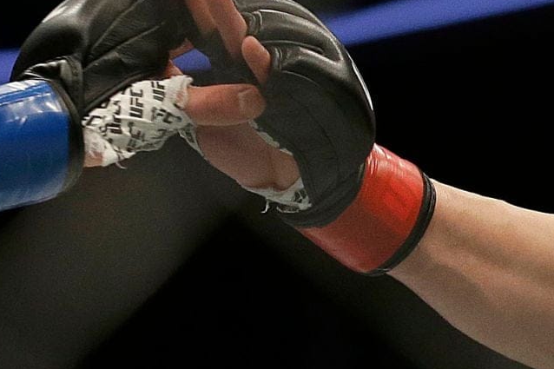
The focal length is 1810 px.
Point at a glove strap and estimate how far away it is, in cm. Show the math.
Pixel: (379, 216)
Edge pixels: (344, 263), (418, 169)
Apparent span = √((418 − 344)² + (263 − 169)²) = 120 px
Physical span ≈ 8.1 cm
Depth = focal length × physical span / apparent span = 1810 × 8.1 / 120 = 122.2 cm
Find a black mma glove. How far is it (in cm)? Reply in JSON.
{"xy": [327, 138], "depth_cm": 111.4}
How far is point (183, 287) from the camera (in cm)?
156.9
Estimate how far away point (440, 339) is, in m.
1.605
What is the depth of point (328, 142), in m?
1.116
